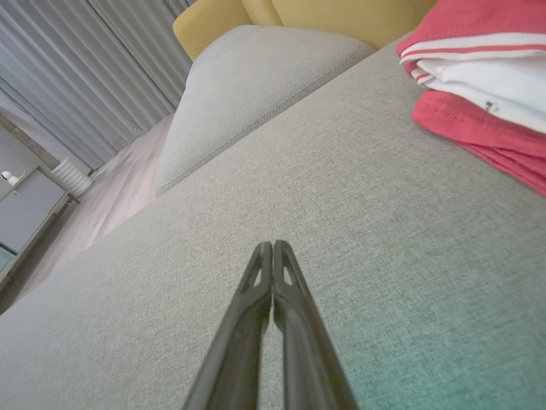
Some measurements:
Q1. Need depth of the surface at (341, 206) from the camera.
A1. Around 186 millimeters.

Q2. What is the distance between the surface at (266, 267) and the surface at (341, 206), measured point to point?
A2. Around 112 millimeters.

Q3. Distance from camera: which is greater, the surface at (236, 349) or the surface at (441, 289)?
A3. The surface at (441, 289).

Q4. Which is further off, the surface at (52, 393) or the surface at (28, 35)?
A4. The surface at (28, 35).

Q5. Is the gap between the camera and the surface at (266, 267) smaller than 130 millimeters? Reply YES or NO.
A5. YES.

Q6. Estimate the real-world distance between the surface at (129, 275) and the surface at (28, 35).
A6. Around 3889 millimeters.

